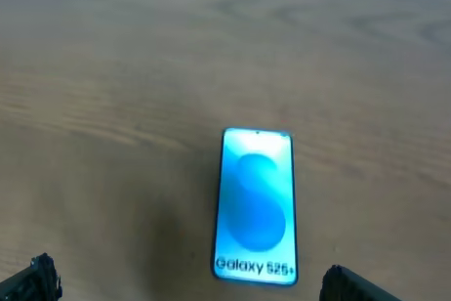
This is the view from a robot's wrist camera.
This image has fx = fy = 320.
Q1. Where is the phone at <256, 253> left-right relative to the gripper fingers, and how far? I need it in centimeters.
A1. right 5.9

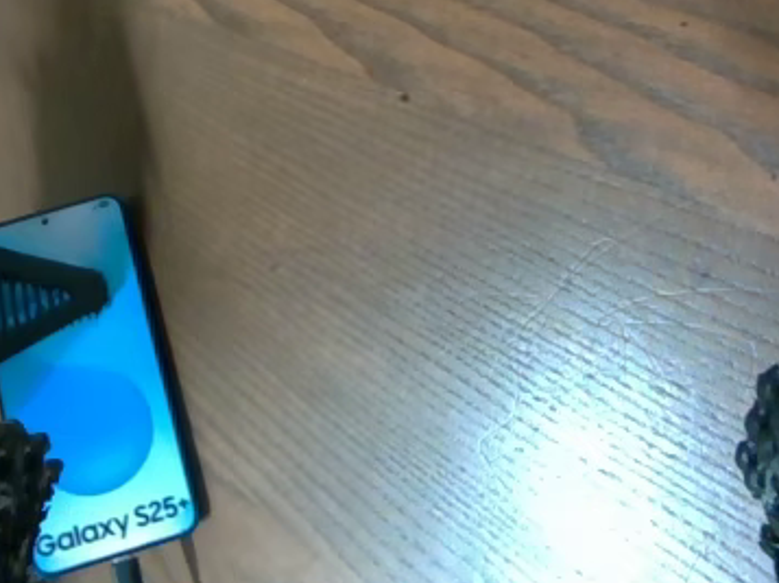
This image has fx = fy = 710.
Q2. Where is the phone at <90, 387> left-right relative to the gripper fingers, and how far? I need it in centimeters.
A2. left 12.3

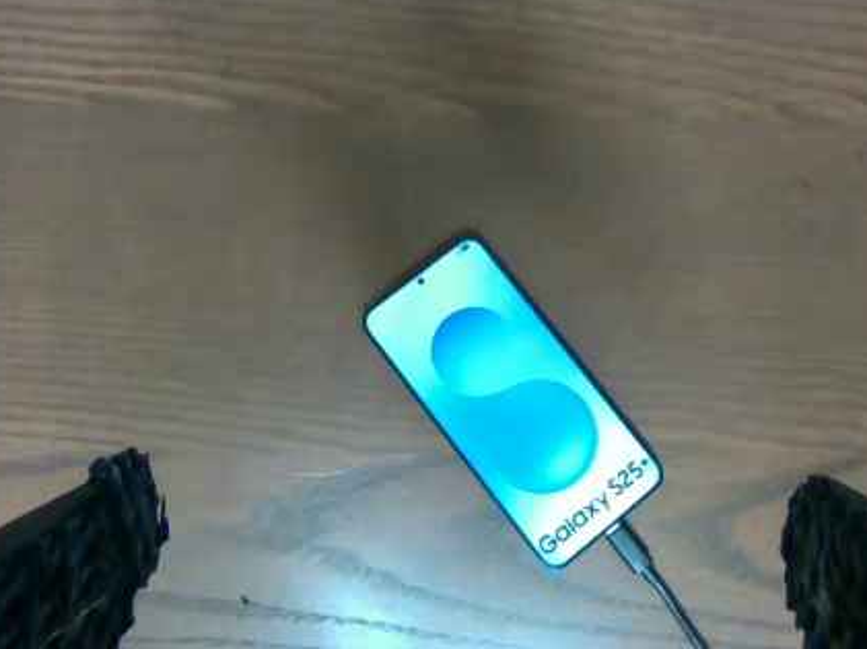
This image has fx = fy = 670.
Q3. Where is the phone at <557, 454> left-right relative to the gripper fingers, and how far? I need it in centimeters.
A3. right 4.2

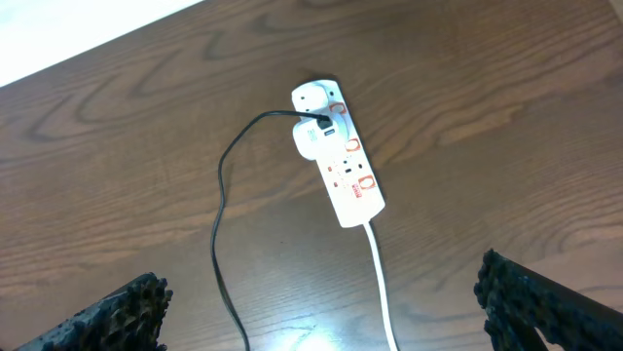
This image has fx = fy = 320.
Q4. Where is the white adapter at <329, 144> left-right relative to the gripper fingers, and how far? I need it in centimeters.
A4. right 2.4

